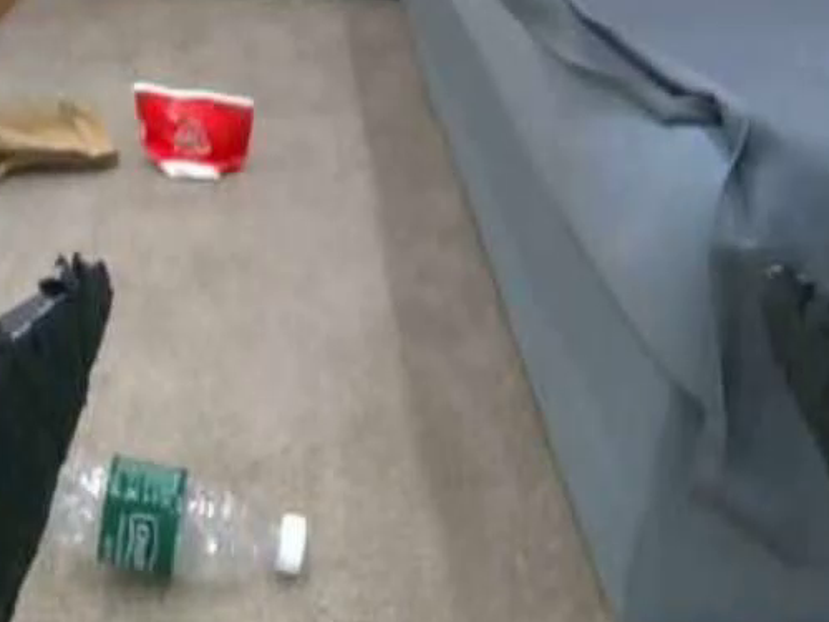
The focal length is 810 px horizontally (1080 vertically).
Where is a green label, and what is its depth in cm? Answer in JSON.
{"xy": [143, 505], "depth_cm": 56.6}
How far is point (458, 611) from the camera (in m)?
0.60
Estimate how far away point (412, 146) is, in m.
1.25
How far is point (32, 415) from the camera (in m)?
0.09
